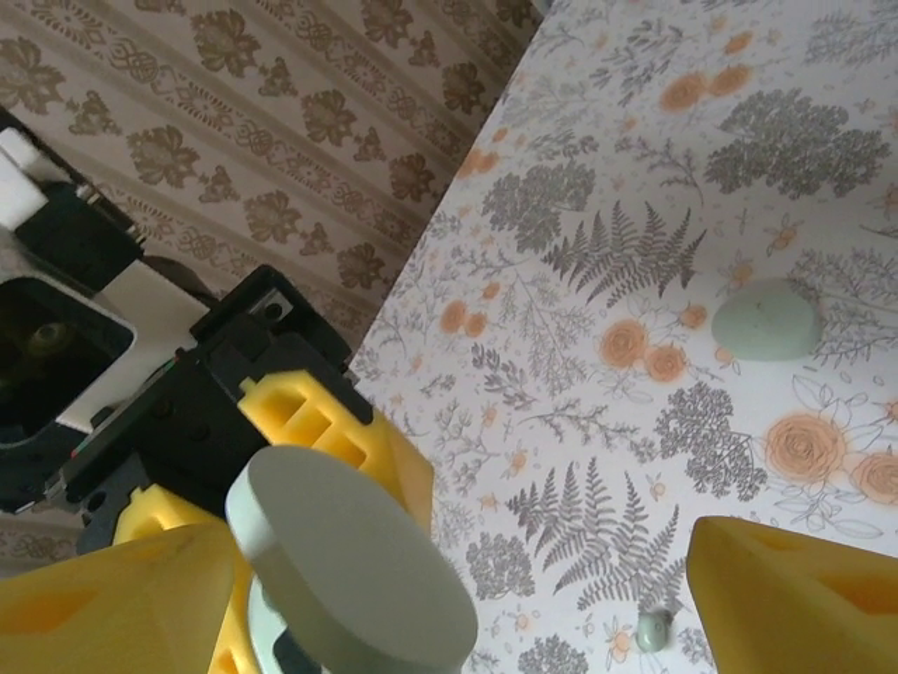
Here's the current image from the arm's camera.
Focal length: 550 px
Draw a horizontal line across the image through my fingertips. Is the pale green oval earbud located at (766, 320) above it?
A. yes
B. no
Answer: A.
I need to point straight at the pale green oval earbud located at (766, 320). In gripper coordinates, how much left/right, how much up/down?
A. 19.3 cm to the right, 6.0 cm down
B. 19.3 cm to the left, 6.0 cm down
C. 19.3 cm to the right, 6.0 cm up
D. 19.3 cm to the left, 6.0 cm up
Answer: A.
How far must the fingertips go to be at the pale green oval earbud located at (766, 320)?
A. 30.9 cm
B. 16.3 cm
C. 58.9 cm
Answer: A.
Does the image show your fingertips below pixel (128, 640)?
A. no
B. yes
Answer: A.
